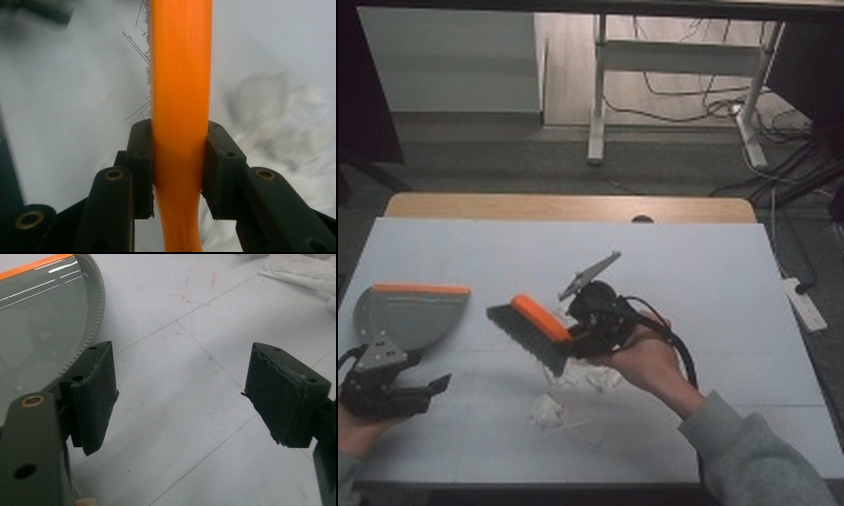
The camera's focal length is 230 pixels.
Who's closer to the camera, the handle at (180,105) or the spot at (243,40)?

the handle at (180,105)

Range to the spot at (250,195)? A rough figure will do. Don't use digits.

seven centimetres

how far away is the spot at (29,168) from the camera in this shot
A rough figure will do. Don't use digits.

twenty-two centimetres

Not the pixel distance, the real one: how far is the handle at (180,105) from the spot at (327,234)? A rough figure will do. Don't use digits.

five centimetres

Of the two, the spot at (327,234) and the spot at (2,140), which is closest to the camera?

the spot at (327,234)

